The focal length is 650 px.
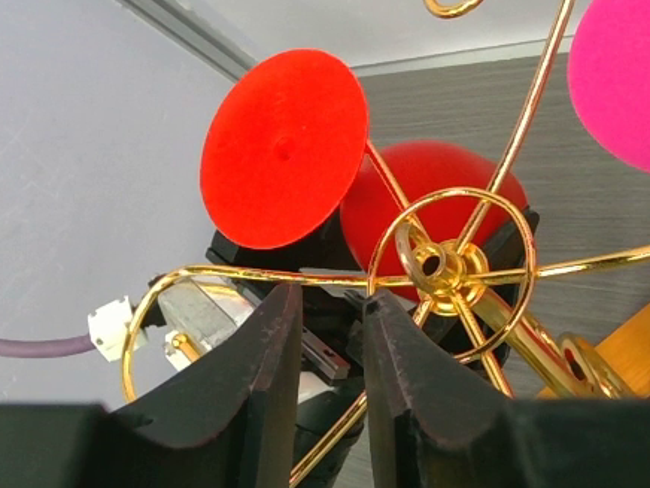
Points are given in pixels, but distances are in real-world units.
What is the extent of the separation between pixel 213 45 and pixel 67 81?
18.3 cm

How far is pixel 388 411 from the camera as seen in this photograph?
84 millimetres

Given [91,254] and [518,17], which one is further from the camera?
[91,254]

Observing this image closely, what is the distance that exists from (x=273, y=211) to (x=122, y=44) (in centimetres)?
55.8

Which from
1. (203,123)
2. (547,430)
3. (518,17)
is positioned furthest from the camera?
(203,123)

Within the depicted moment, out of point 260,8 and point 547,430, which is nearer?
point 547,430

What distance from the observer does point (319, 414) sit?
0.298 metres

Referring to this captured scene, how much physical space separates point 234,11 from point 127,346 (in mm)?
543

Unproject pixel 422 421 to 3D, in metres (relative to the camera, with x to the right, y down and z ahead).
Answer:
(0.011, 0.020, 0.072)

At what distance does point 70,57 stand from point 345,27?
285mm

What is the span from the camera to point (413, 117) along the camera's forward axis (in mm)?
654

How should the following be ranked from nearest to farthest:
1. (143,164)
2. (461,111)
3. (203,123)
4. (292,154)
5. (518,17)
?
(292,154) < (518,17) < (461,111) < (143,164) < (203,123)

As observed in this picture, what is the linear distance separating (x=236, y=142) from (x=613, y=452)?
0.219m

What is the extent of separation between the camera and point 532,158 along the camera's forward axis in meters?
0.555

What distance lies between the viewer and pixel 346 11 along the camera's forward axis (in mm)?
648

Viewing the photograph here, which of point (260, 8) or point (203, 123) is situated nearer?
point (260, 8)

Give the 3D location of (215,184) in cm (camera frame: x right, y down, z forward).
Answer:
(-4.1, -2.2, 24.1)

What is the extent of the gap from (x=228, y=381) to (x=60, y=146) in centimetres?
63.4

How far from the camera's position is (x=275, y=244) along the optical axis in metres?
0.221

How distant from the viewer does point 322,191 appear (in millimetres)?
217

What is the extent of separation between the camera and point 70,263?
67.8 centimetres

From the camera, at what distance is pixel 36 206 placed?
25.42 inches

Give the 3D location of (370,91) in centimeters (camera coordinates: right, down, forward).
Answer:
(5.0, -16.7, 70.3)
